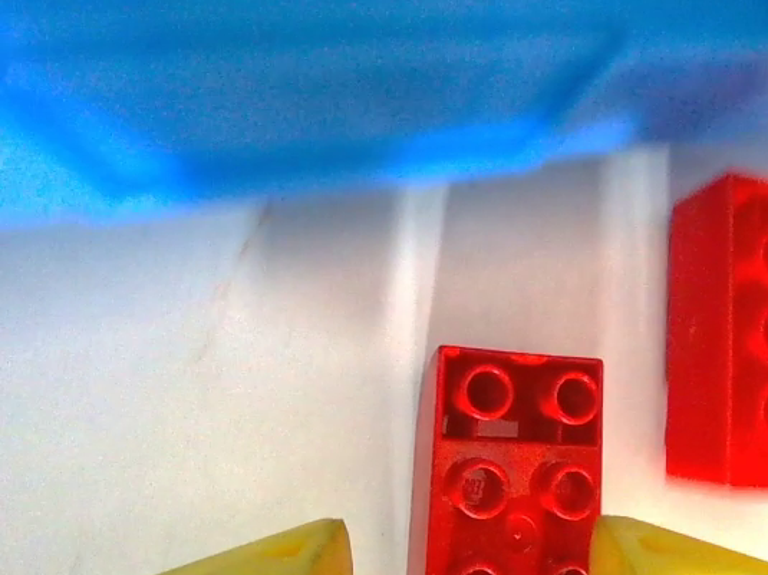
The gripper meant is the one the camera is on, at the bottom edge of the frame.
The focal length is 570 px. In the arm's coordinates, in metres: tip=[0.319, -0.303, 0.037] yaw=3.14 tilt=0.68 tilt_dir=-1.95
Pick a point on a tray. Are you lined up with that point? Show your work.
Tray: at (431, 93)
Going straight down, the gripper lands at: (463, 543)
Gap right in the image ≈ -0.012 m
Gap up in the image ≈ 0.062 m
Image right, in the arm's axes = (cos(yaw), sin(yaw)) = (cos(3.14), sin(3.14)) = (-1.000, 0.002)
Image up, in the arm's axes = (-sin(yaw), cos(yaw)) = (-0.002, -1.000)
Move = gap right * image right + gap up * image up = -0.012 * (-1.000, 0.002) + 0.062 * (-0.002, -1.000) = (0.012, -0.062) m
Target = tip + move = (0.319, -0.303) + (0.012, -0.062) = (0.331, -0.365) m
Length of the move = sqrt(0.012^2 + (-0.062)^2) = 0.063 m
Lined up (within 0.02 m)? 0.063 >= 0.02, so no
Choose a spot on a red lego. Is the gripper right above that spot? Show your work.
Red lego: at (510, 482)
Going straight down, the gripper lands at: (463, 543)
Gap right in the image ≈ 0.009 m
Gap up in the image ≈ 0.010 m
Image right, in the arm's axes = (cos(yaw), sin(yaw)) = (cos(3.14), sin(3.14)) = (-1.000, 0.002)
Image up, in the arm's axes = (-sin(yaw), cos(yaw)) = (-0.002, -1.000)
Move = gap right * image right + gap up * image up = 0.009 * (-1.000, 0.002) + 0.010 * (-0.002, -1.000) = (-0.009, -0.010) m
Target = tip + move = (0.319, -0.303) + (-0.009, -0.010) = (0.310, -0.313) m
Length of the move = sqrt((-0.009)^2 + (-0.010)^2) = 0.013 m
Lined up (within 0.02 m)? 0.013 < 0.02, so yes
